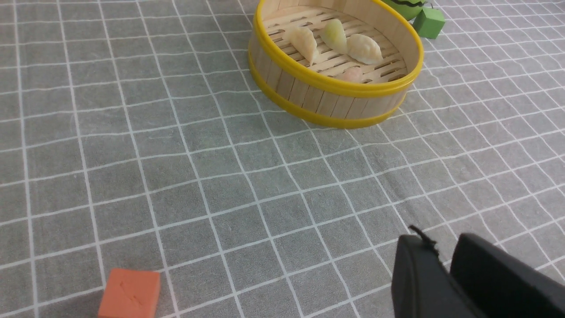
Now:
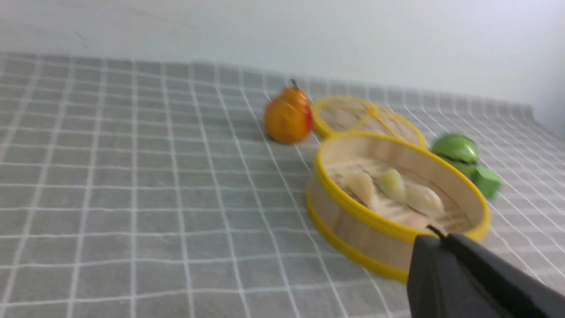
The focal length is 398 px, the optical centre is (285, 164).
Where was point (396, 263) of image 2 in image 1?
[332, 113]
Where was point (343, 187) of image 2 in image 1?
[285, 44]
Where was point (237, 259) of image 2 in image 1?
[182, 125]
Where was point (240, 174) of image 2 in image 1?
[178, 36]
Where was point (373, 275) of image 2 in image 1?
[311, 125]
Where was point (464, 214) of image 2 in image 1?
[402, 59]
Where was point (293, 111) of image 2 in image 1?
out of view
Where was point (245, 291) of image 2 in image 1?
[192, 153]
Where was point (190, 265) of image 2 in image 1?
[136, 135]
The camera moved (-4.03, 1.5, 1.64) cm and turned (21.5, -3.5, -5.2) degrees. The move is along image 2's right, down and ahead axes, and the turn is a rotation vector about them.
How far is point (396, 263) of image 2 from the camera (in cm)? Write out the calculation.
In image 1: (332, 113)
Lens distortion: small
Corrected for the turn = (332, 113) rotated by (-21.5, 3.5, 5.2) degrees = (356, 271)
Parallax in x = 356 - 396 = -40 px
Pixels from centre = 356 - 285 = 71 px
Depth = (focal length * move right - pixels from centre * move ahead) / parallax = (398 * (-4.03) - 71 * 1.64) / (-40) = (-1603.94 - 116.44) / (-40) = -1720.38 / (-40) = 43.0 cm
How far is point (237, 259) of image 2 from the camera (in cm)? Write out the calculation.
In image 1: (182, 125)
Lens distortion: small
Corrected for the turn = (182, 125) rotated by (-21.5, 3.5, 5.2) degrees = (202, 268)
Parallax in x = 202 - 237 = -35 px
Pixels from centre = 202 - 285 = -83 px
Depth = (focal length * move right - pixels from centre * move ahead) / parallax = (398 * (-4.03) - (-83) * 1.64) / (-35) = (-1603.94 - (-136.12)) / (-35) = -1467.82 / (-35) = 41.9 cm
